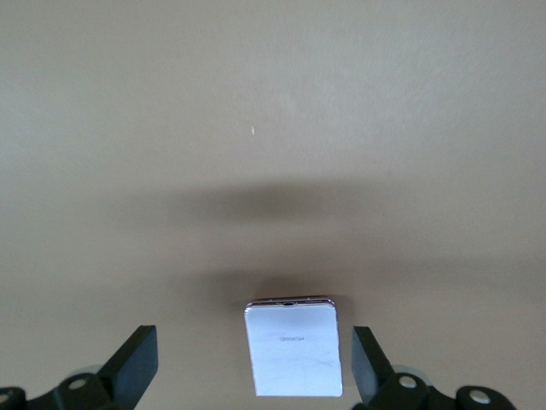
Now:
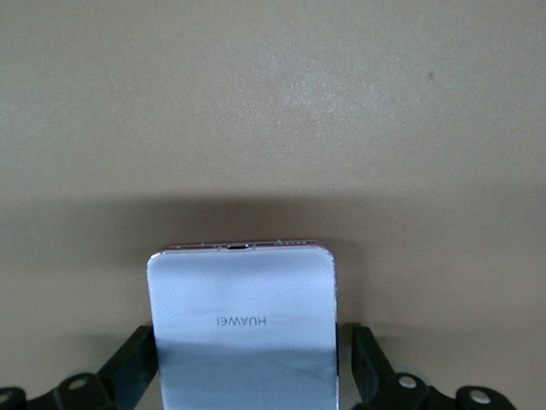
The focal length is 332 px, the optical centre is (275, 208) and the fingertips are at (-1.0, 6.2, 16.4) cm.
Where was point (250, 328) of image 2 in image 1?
[296, 342]
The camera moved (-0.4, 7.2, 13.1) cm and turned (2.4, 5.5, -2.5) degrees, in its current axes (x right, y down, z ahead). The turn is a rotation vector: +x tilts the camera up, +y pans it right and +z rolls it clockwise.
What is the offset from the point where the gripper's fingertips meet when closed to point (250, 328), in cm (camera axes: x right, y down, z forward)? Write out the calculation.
In image 1: (296, 342)
Lens distortion: small, but the parallax is too slight for a reliable depth
Estimated depth ≈ 12.8 cm
Right of the camera = (x − centre x) × depth ÷ focal length = (250 − 275) × 12.8 ÷ 332 = -1.0 cm
Down from the camera = (y − centre y) × depth ÷ focal length = (328 − 208) × 12.8 ÷ 332 = 4.6 cm
From the fingertips = (right, down, depth) − fingertips = (-1.0, 4.6, 12.8) − (-1.0, 6.2, 16.4) = (0.0, -1.6, -3.6) cm
Between the fingers? no
